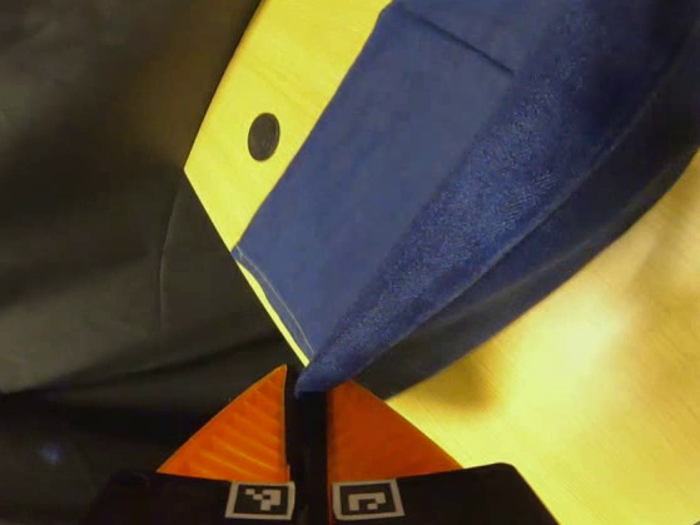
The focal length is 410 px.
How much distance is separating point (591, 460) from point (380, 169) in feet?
0.957

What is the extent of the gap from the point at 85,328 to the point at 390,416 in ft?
2.033

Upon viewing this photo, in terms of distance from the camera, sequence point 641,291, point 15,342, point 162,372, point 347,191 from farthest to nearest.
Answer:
point 162,372 → point 15,342 → point 347,191 → point 641,291

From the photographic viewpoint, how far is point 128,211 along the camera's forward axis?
1.621 feet

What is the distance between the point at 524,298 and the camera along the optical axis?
22.6 centimetres

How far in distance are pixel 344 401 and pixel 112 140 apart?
45.4 centimetres

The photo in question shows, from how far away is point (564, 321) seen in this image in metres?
0.224

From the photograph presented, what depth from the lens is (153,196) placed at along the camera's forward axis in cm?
51.0

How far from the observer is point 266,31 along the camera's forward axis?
15.13 inches

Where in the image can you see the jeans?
[510,114]

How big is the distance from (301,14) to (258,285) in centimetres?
33.4

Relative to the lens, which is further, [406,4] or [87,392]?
[87,392]

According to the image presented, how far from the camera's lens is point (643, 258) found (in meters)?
0.188

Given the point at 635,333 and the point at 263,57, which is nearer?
the point at 635,333

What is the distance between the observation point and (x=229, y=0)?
0.350 m

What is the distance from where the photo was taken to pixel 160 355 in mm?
662

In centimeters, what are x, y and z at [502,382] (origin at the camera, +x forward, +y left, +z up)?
(25.3, -10.6, -9.6)

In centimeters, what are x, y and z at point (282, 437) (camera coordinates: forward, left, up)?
(9.5, 1.6, -5.3)
